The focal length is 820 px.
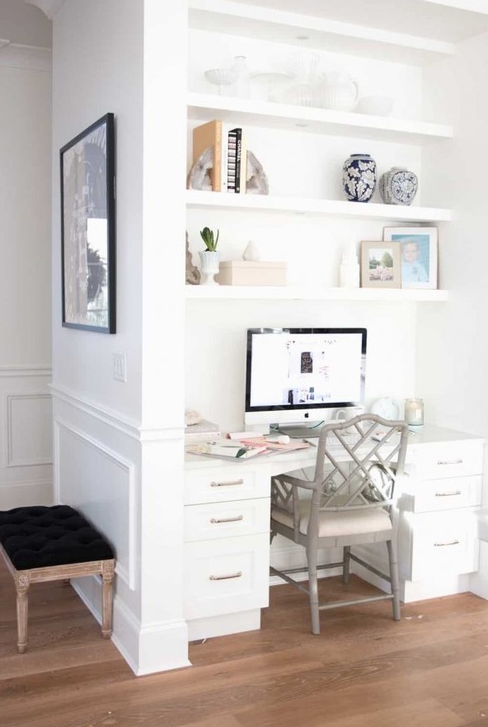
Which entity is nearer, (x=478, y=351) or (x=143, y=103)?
(x=143, y=103)

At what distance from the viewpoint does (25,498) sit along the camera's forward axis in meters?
4.98

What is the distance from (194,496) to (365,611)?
3.41 ft

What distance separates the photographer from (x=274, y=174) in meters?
3.83

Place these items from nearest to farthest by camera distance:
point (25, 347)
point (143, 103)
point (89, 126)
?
point (143, 103) < point (89, 126) < point (25, 347)

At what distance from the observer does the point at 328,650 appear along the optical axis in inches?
126

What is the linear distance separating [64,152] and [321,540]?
82.3 inches

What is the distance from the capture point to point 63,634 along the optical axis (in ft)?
10.8

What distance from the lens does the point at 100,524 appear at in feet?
11.3

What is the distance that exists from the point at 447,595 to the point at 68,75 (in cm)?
300

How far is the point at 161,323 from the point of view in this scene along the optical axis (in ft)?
9.64

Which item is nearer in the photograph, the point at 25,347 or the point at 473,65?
the point at 473,65

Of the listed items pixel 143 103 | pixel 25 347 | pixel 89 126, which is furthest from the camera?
pixel 25 347

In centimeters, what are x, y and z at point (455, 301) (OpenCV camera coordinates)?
(103, -30, 397)

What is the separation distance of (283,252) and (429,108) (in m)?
1.08

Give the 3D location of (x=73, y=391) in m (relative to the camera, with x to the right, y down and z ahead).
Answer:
(-0.80, 0.13, 3.81)

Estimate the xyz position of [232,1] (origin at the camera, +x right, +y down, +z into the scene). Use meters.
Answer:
(-0.05, -1.53, 3.45)

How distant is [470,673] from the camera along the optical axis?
3041 mm

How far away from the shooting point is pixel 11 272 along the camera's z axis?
4.84 m

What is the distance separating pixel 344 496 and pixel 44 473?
2.19m

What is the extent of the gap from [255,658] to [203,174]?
1.97 meters

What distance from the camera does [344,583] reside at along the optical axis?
394cm

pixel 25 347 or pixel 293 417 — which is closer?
pixel 293 417
